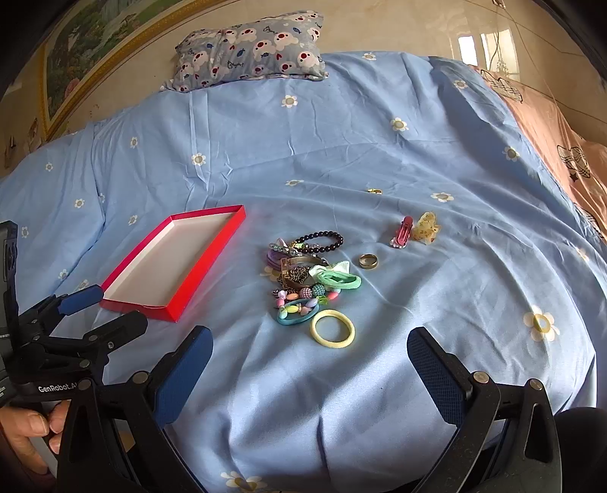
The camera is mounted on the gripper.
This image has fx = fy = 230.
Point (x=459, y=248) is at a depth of 259 millimeters.
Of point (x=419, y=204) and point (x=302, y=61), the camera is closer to point (x=419, y=204).
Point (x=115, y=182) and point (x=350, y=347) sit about 1002 millimeters from each other.
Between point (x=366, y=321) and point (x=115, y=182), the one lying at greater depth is point (x=115, y=182).
